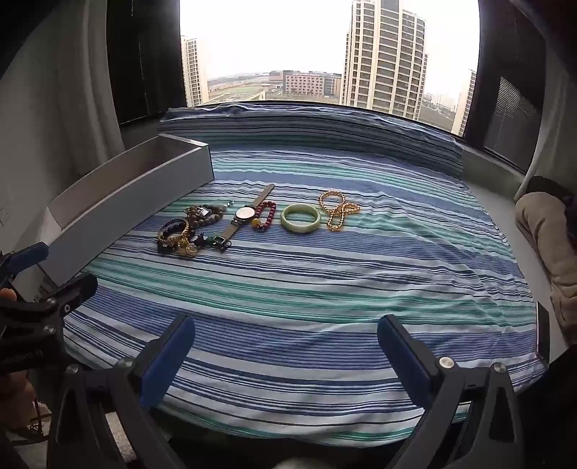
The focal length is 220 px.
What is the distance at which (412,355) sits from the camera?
7.5cm

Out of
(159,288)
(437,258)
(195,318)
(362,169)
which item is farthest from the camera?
(362,169)

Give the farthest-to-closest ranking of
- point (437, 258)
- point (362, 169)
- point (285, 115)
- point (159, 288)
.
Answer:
point (285, 115), point (362, 169), point (437, 258), point (159, 288)

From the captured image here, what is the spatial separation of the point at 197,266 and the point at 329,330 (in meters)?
0.22

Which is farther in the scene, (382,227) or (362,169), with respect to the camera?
(362,169)

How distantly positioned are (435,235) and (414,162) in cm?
40.4

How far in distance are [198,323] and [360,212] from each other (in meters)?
0.36

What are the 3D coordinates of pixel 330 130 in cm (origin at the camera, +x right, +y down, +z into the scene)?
(13.9, -38.0, 63.8)

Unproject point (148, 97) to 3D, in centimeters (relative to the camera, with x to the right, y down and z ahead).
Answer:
(-62.4, -67.0, 66.8)

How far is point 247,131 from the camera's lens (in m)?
0.66

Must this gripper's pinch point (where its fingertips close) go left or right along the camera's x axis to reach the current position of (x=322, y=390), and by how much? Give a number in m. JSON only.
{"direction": "right", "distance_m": 0.039}

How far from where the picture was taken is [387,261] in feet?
1.13

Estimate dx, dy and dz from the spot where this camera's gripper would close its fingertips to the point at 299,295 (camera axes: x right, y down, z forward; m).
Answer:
(0.014, 0.030, 0.173)

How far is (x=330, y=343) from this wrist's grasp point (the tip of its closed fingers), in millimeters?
159

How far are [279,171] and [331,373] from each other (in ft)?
1.54

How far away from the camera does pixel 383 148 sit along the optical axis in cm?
64.6

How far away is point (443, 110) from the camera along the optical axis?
2.055 ft

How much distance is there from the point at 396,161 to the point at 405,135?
0.10 meters

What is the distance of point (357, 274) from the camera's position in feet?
1.07

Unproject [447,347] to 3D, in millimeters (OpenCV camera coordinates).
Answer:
(230, 143, 234)

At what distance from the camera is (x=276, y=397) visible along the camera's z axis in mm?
209

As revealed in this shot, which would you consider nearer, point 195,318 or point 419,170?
point 195,318

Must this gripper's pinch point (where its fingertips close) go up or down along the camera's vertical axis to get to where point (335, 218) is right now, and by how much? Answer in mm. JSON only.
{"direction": "up", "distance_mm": 92}

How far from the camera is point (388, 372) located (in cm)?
22.3

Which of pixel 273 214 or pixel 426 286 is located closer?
pixel 426 286

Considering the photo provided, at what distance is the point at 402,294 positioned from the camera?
0.30 meters

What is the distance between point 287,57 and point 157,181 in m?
0.67
